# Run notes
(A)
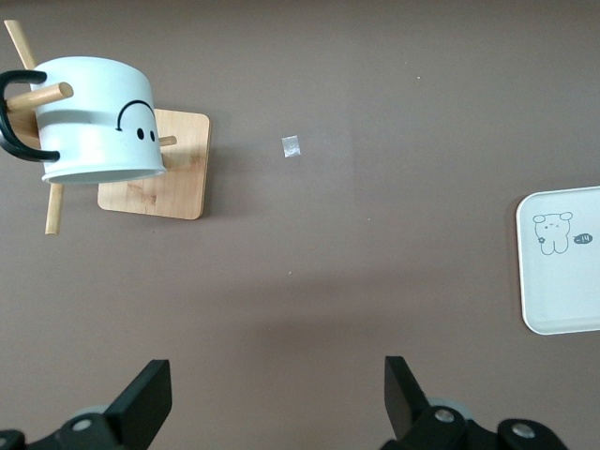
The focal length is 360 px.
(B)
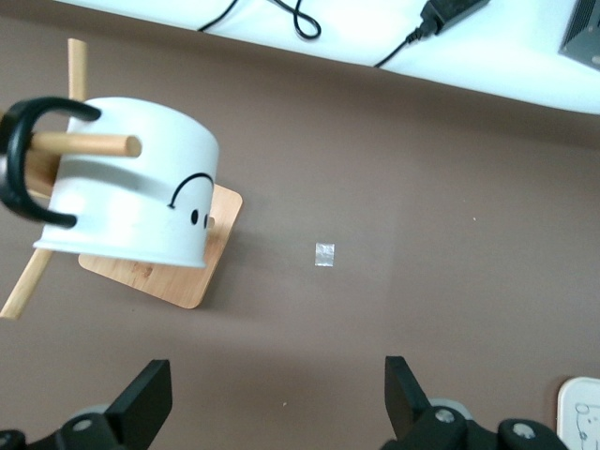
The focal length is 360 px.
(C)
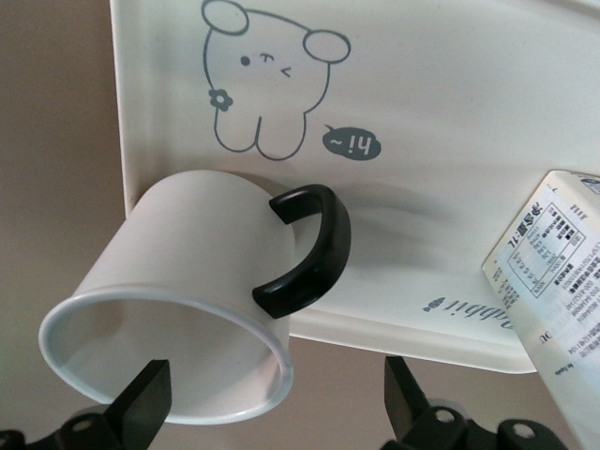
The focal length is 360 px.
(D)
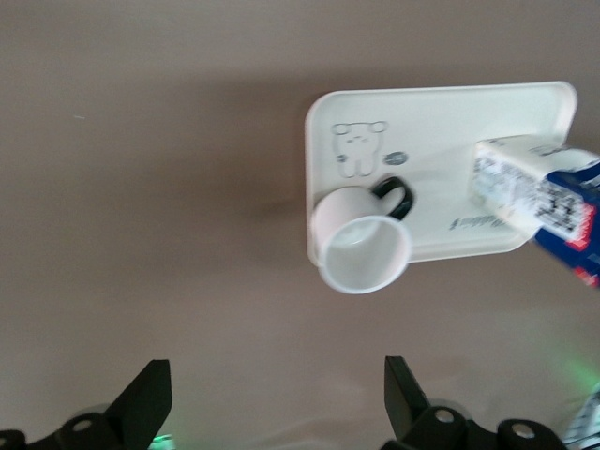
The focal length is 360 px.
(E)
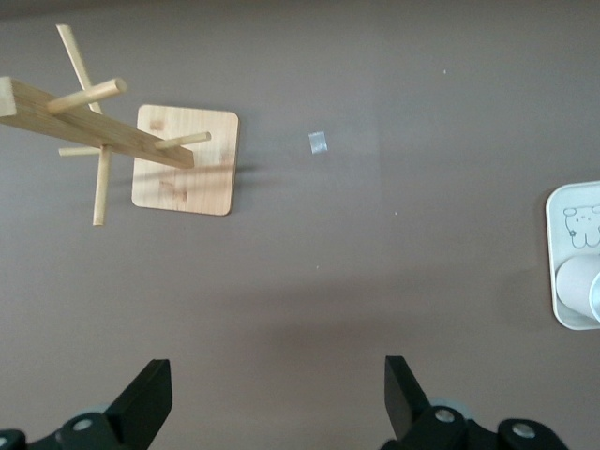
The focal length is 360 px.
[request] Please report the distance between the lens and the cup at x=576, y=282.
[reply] About 523 millimetres
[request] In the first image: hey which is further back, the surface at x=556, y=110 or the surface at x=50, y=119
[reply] The surface at x=556, y=110
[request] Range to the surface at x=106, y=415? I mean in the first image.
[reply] About 113 millimetres
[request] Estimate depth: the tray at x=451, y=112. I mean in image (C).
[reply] About 159 millimetres
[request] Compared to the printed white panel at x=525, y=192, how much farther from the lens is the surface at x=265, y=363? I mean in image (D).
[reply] About 188 millimetres
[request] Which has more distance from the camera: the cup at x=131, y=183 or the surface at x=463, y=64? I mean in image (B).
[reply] The surface at x=463, y=64
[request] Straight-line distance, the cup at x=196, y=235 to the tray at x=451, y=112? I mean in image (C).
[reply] About 121 millimetres
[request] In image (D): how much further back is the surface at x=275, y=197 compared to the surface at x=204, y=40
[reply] About 88 millimetres
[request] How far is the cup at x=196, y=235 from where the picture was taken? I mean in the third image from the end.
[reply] About 142 millimetres
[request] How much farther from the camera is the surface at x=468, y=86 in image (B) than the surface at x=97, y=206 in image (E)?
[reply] 204 millimetres
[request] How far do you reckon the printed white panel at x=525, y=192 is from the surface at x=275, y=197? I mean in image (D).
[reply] About 260 millimetres
